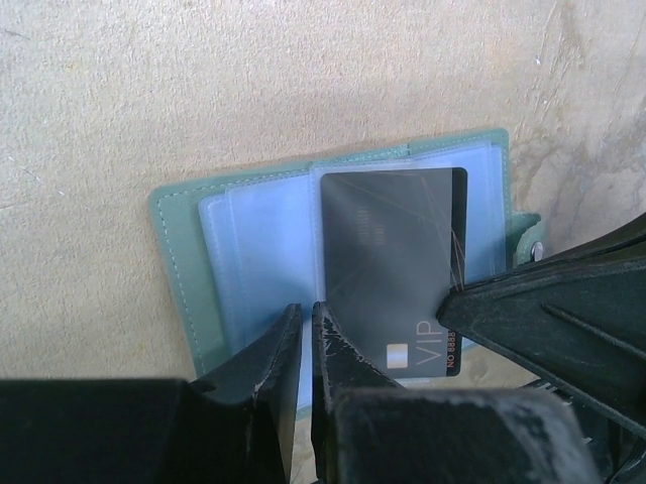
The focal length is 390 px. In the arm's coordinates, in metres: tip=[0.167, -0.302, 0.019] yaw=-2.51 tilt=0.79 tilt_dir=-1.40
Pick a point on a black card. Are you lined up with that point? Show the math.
Black card: pixel (394, 224)
Where the gripper would land, going straight down: (298, 305)
Offset right in the image ≈ 0.032 m
Offset up in the image ≈ 0.032 m
Image right, in the arm's axes = (cos(yaw), sin(yaw)) = (cos(-2.51), sin(-2.51)) = (-0.807, -0.590)
Image up, in the arm's axes = (-sin(yaw), cos(yaw)) = (0.590, -0.807)
Move = offset right × image right + offset up × image up = 0.032 × (-0.807, -0.590) + 0.032 × (0.590, -0.807) = (-0.007, -0.045) m
Goal = tip + move = (0.167, -0.302) + (-0.007, -0.045) = (0.160, -0.347) m
Distance to move = √((-0.007)² + (-0.045)²) = 0.046 m
Lined up (within 0.02 m)? 0.046 ≥ 0.02, so no
